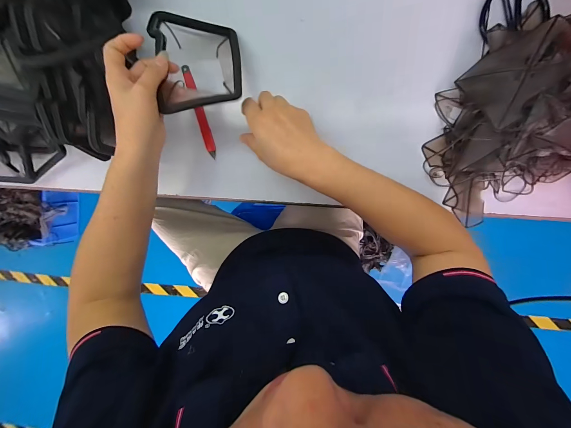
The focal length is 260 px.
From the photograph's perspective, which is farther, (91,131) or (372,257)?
(372,257)

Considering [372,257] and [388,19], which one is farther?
[372,257]

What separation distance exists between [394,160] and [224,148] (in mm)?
286

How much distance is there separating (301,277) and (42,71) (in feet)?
1.20

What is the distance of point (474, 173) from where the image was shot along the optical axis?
0.35 metres

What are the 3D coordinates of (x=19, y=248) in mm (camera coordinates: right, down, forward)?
(-1254, 163, 1213)

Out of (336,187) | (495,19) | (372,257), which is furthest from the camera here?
(372,257)

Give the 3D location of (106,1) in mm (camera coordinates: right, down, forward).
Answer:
(-233, -277, 335)

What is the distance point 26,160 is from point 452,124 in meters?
0.63

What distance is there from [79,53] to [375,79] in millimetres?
367

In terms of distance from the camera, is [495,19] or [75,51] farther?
[495,19]

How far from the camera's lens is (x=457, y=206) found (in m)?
0.36

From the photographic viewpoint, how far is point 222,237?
664 millimetres

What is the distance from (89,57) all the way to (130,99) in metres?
0.09

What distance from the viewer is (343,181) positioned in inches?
11.14

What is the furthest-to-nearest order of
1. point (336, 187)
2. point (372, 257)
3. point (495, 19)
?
point (372, 257)
point (495, 19)
point (336, 187)

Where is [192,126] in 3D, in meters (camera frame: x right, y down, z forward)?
(-0.154, -0.145, 0.425)

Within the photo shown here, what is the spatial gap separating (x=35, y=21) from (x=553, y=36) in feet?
1.86

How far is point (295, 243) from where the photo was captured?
423mm

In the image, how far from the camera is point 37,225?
1193 mm

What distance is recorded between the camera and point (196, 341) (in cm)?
24.0

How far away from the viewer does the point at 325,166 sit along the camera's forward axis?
0.28m

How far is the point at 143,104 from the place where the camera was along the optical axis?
279 mm
